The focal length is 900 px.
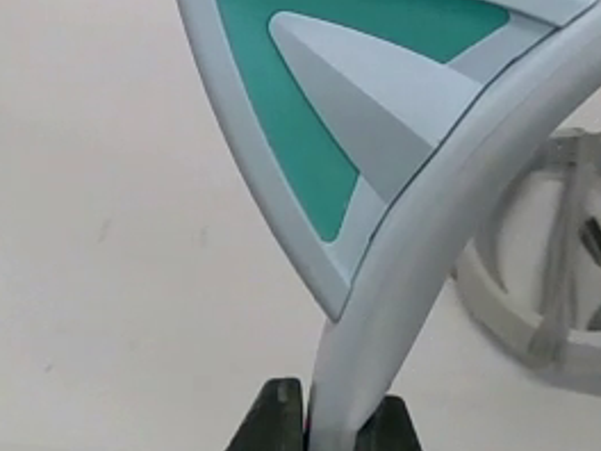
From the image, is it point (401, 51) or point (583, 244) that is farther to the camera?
point (583, 244)

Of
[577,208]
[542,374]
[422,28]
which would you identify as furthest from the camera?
[577,208]

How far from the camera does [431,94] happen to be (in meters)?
0.11

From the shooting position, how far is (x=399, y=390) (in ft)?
1.90

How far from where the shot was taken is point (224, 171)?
0.65 meters

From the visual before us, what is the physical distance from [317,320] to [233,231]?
0.281 feet

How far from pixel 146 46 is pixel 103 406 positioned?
287 millimetres

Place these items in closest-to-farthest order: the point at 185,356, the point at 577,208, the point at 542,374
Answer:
the point at 185,356
the point at 542,374
the point at 577,208

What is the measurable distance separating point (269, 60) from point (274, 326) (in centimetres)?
48.1

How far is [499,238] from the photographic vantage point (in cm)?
64.1

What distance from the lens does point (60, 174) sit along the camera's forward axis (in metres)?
0.62

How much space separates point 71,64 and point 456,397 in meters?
0.36

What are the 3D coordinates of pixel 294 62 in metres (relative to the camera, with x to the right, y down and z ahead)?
(-0.001, -0.020, 0.115)

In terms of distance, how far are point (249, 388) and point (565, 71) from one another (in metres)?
0.47

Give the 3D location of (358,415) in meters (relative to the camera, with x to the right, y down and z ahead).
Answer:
(0.008, 0.026, 0.121)

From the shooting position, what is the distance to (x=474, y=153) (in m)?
0.11

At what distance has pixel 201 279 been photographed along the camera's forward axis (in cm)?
59.8

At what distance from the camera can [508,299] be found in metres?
0.57

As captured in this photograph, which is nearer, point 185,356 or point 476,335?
point 185,356

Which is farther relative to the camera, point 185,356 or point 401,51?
point 185,356

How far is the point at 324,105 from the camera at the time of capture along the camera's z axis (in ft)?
0.38

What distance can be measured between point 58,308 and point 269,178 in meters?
0.48

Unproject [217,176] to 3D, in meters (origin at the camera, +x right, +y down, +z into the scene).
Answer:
(-0.057, -0.033, 0.644)
